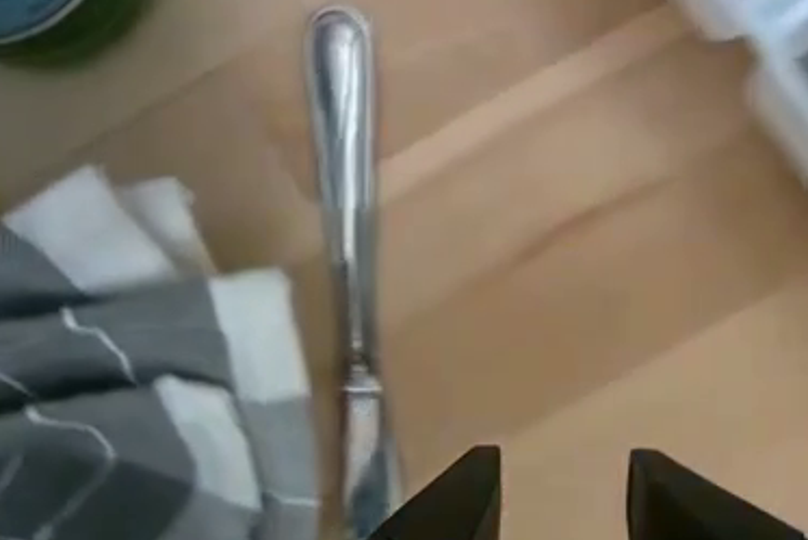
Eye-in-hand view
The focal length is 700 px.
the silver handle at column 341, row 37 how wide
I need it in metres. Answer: My estimate is 0.016 metres.
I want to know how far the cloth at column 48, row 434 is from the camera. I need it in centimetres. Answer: Its depth is about 17.9 centimetres.
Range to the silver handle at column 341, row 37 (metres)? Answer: Looks like 0.207 metres.
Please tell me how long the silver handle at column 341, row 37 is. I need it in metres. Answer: 0.099 metres or so.
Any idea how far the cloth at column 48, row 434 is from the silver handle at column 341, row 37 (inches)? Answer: ~5.4 inches
